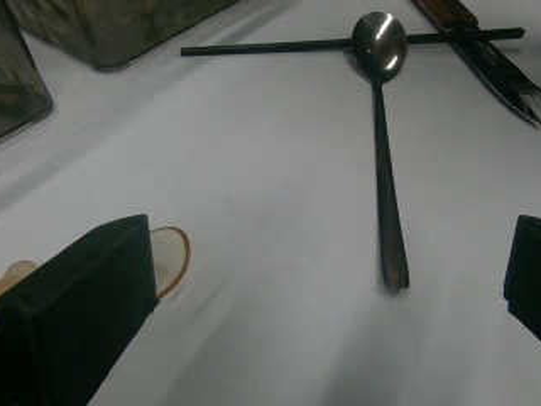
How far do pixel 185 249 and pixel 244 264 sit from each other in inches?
0.89

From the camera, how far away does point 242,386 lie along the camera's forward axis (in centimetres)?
11.5

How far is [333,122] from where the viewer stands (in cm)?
19.3

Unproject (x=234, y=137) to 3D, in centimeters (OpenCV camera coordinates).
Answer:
(-1.7, -3.2, 18.0)

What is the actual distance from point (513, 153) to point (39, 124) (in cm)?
23.9

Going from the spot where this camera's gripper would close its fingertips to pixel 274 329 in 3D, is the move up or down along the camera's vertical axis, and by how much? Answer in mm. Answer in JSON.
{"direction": "down", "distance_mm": 36}

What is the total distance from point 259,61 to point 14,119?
0.128 m

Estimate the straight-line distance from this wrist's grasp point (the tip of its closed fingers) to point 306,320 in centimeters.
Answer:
3.8

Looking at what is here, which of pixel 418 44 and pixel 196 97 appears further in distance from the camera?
pixel 418 44

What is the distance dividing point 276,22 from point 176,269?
190 mm

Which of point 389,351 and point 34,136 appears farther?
point 34,136

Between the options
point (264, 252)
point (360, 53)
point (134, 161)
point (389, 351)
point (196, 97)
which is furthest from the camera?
point (360, 53)

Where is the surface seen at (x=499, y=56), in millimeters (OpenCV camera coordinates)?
(155, -99, 237)

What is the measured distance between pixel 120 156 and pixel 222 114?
53 mm

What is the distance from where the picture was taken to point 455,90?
0.221 metres

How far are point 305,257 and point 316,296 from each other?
0.016m

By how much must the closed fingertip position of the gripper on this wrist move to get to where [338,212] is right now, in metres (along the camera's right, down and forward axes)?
(0.012, -0.003, 0.045)

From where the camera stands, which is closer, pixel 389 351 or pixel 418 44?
pixel 389 351

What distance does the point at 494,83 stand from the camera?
0.719ft

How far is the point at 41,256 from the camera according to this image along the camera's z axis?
0.450 feet

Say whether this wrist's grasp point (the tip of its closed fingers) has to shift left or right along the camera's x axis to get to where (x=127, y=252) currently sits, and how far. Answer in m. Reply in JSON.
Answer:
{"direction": "left", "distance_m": 0.046}

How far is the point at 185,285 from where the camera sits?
134mm

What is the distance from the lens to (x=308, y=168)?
172 mm

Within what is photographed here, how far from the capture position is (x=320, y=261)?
14.3 centimetres

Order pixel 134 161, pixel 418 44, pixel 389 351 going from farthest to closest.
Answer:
1. pixel 418 44
2. pixel 134 161
3. pixel 389 351

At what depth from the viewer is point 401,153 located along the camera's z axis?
18.2cm

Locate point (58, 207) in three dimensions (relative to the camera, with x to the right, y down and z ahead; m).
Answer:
(-0.083, 0.002, 0.150)
